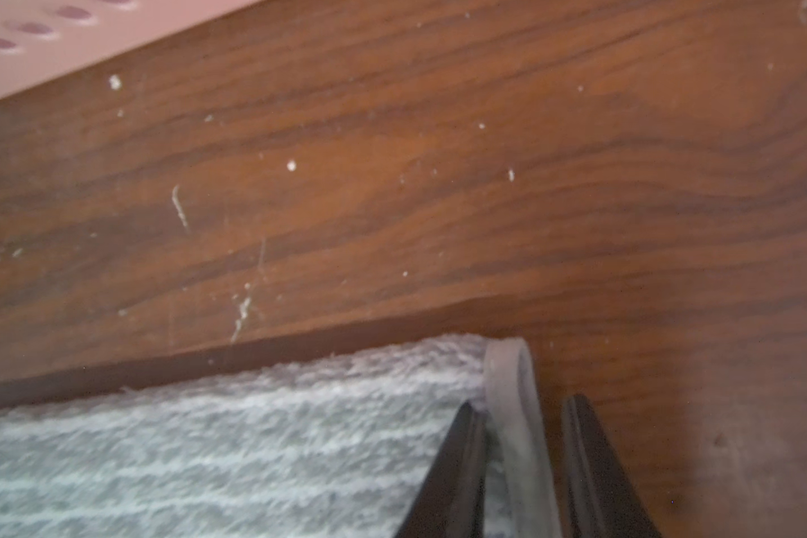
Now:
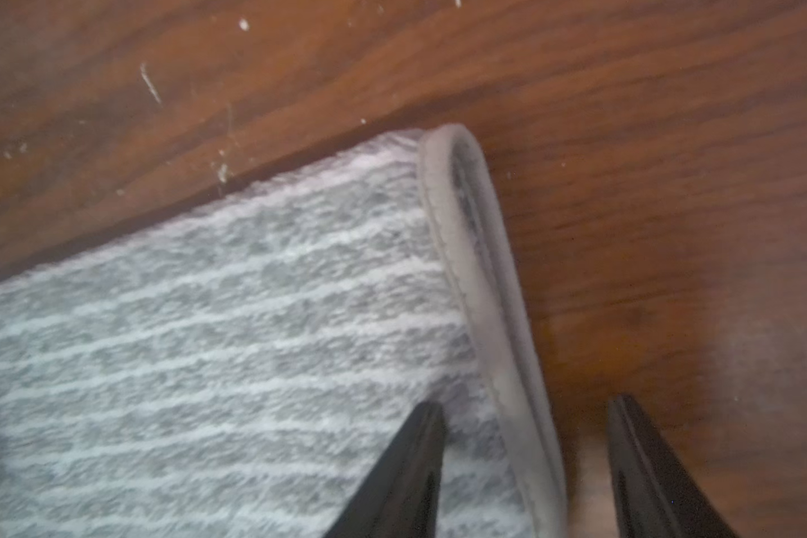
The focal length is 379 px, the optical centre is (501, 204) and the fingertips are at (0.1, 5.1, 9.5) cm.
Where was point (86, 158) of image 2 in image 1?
[90, 273]
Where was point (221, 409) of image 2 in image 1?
out of view
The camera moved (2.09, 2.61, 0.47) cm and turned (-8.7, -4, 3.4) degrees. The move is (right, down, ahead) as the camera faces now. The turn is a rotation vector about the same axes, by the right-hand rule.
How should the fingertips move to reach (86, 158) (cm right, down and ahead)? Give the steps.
Match in image 1: (90, 273)
Lens distortion: small, but non-square pixels can throw off triangulation
Depth by eye ≈ 14.3 cm
Right of the camera ≈ -15.8 cm
Down from the camera ≈ -1.6 cm
Offset = (right, down, depth) - fingertips = (-15.8, -1.6, 14.3) - (0.1, 5.1, 9.5) = (-15.9, -6.7, 4.8) cm
Would closing now pinch that exact spot? no
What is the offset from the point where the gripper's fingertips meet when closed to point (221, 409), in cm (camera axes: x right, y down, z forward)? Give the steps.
Match in image 1: out of view, so can't triangulate
Depth by eye ≈ 11.7 cm
Right of the camera ≈ -8.7 cm
Down from the camera ≈ 5.9 cm
Offset = (right, down, depth) - fingertips = (-8.7, 5.9, 11.7) - (0.1, 5.1, 9.5) = (-8.8, 0.8, 2.2) cm
Would closing now pinch that exact spot? no
